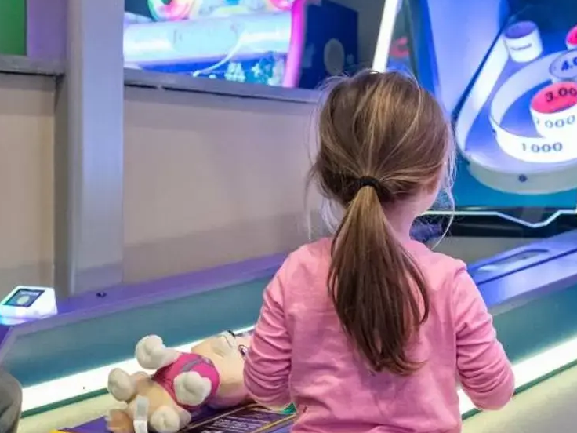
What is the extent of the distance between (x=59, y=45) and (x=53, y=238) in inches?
19.5

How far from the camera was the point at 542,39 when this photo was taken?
14.0 feet

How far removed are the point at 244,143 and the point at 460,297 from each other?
2.33 m

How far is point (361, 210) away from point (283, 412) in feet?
2.26

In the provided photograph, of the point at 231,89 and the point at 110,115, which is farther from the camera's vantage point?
the point at 231,89

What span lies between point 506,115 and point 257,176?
0.89 m

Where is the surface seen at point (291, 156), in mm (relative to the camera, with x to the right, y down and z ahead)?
(9, -203, 4106)

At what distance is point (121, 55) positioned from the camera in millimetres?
3184

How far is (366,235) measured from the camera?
1.49 metres

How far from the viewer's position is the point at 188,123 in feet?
11.8

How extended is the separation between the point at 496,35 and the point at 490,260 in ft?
4.31

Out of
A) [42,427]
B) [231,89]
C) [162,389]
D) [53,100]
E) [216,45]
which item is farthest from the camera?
[216,45]

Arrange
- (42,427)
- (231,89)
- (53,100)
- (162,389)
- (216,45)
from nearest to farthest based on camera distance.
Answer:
(162,389) → (42,427) → (53,100) → (231,89) → (216,45)

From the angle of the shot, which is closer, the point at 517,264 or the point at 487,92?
the point at 517,264

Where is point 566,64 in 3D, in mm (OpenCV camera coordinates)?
(939, -513, 4099)

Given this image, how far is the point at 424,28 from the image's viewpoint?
4225 mm

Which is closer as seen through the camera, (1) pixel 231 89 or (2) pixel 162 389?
(2) pixel 162 389

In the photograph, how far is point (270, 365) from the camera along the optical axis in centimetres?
164

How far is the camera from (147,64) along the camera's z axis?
18.9 feet

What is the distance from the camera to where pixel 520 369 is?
278cm

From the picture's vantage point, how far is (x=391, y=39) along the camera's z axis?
421 centimetres

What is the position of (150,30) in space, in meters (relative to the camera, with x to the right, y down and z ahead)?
(-0.65, -0.86, 5.66)

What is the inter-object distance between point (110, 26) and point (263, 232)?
107 cm
